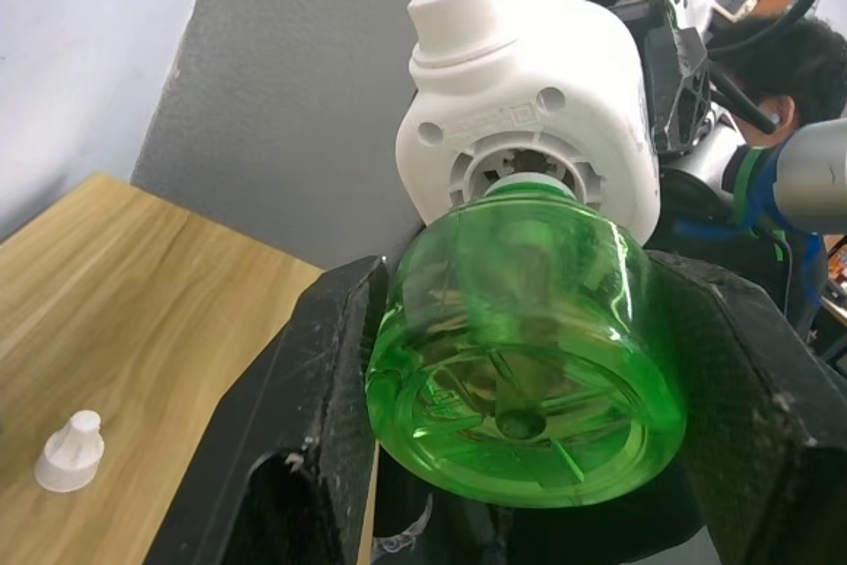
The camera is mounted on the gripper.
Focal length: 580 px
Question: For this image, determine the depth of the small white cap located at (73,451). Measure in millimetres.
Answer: Around 275 mm

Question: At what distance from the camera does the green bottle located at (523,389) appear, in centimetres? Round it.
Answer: Around 8 cm

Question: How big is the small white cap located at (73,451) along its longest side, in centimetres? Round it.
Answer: Around 4 cm

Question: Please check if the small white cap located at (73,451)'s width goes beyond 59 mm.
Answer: No

